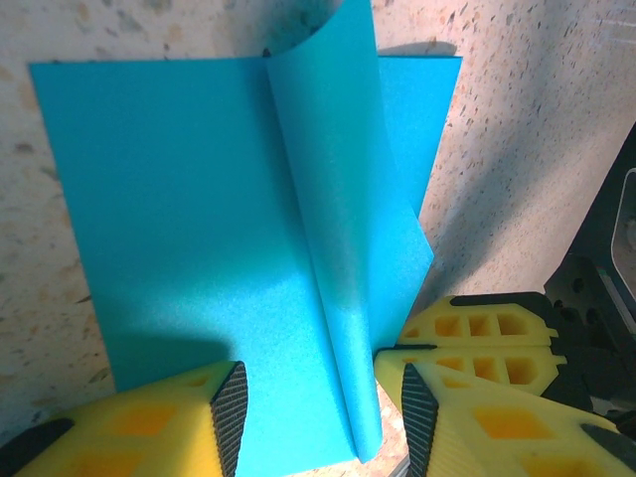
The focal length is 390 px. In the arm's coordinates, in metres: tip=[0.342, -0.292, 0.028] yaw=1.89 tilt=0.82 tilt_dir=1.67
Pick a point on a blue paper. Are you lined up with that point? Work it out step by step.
Blue paper: pixel (202, 176)
Going straight down, the gripper lands at: (279, 343)
Error right in the image ≈ -0.011 m
Error up in the image ≈ 0.053 m
Image right, in the arm's axes = (cos(yaw), sin(yaw)) = (cos(1.89), sin(1.89)) = (-0.314, 0.949)
Image up, in the arm's axes = (-sin(yaw), cos(yaw)) = (-0.949, -0.314)
Move = error right × image right + error up × image up = -0.011 × (-0.314, 0.949) + 0.053 × (-0.949, -0.314) = (-0.047, -0.027) m
Target = tip + move = (0.342, -0.292) + (-0.047, -0.027) = (0.295, -0.319) m
Distance to move = √((-0.047)² + (-0.027)²) = 0.054 m
Lined up (within 0.02 m)? 0.054 ≥ 0.02, so no
